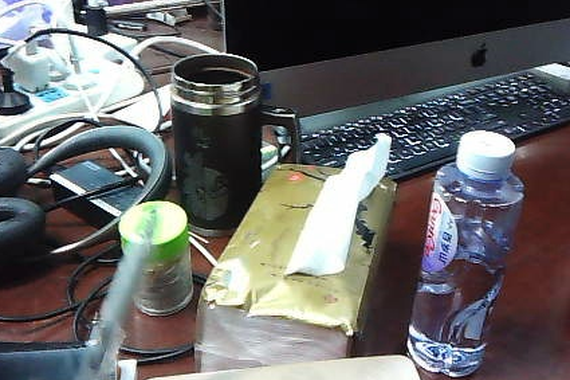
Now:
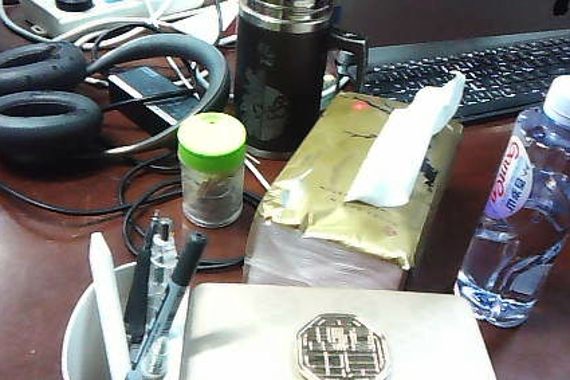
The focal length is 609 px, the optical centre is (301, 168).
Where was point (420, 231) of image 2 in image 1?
[361, 295]
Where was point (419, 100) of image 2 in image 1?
[349, 165]
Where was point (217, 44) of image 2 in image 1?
[158, 130]
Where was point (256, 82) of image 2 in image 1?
[195, 165]
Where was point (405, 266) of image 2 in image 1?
[349, 332]
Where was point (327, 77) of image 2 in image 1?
[267, 148]
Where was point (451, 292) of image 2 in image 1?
[402, 349]
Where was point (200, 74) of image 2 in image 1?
[143, 161]
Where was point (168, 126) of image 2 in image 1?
[112, 218]
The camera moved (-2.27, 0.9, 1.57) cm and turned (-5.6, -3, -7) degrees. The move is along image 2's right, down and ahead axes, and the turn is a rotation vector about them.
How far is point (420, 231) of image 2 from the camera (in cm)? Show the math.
Match in image 1: (361, 295)
Lens distortion: small
With the camera's turn undone = (361, 295) rotated by (5.6, 3, 7) degrees = (380, 243)
Disparity in x = 380 - 420 = -40 px
Pixels from centre = 380 - 301 = 79 px
Depth = (focal length × move right - pixels from centre × move ahead) / disparity = (609 × (-2.27) - 79 × 1.57) / (-40) = (-1382.43 - 124.03) / (-40) = -1506.46 / (-40) = 37.7 cm
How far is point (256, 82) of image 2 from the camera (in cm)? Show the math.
Match in image 1: (195, 165)
Lens distortion: small
With the camera's turn undone = (195, 165) rotated by (5.6, 3, 7) degrees = (232, 95)
Disparity in x = 232 - 256 = -24 px
Pixels from centre = 232 - 301 = -69 px
Depth = (focal length × move right - pixels from centre × move ahead) / disparity = (609 × (-2.27) - (-69) × 1.57) / (-24) = (-1382.43 - (-108.33)) / (-24) = -1274.1 / (-24) = 53.1 cm
